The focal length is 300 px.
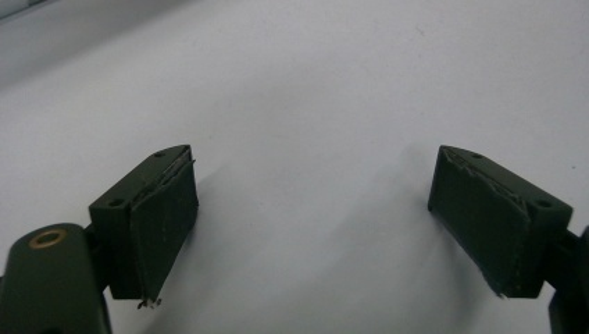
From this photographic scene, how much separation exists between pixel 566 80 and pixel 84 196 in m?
0.200

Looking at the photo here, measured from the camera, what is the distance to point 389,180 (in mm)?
109

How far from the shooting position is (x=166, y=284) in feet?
0.302

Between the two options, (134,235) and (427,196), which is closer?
(134,235)

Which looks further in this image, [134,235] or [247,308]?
[247,308]

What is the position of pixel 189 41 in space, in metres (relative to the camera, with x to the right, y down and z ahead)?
(-0.048, -0.058, 0.137)

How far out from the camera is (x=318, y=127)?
11.8 centimetres

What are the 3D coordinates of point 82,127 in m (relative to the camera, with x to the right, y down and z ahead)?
(-0.082, -0.016, 0.116)

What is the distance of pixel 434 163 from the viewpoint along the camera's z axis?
11.2cm

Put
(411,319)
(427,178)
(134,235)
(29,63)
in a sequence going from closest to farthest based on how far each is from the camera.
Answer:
1. (134,235)
2. (411,319)
3. (427,178)
4. (29,63)

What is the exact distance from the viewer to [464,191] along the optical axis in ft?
0.253

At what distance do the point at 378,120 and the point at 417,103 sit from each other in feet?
0.063

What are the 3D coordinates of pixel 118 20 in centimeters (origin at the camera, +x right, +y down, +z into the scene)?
(-8.4, -7.0, 14.2)

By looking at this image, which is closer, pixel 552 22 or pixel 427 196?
pixel 427 196

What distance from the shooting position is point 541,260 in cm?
6.2

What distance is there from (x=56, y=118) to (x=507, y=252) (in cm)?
15.4

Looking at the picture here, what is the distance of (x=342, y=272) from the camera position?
0.311 ft

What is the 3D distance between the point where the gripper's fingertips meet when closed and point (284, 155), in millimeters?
10

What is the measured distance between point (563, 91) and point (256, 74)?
0.132 metres

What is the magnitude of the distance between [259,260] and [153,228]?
38 mm

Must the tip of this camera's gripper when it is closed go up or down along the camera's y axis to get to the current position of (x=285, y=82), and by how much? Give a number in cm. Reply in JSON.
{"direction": "up", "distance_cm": 3.1}

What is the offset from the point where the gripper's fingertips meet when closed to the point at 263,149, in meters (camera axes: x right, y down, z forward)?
(-0.016, -0.002, 0.006)

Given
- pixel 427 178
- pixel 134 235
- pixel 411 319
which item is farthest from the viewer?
pixel 427 178

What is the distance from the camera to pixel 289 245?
0.098 meters

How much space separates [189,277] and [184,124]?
0.057 metres

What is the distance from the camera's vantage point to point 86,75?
127 mm

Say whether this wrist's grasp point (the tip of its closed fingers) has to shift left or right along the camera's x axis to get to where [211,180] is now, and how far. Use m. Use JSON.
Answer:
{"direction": "left", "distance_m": 0.034}
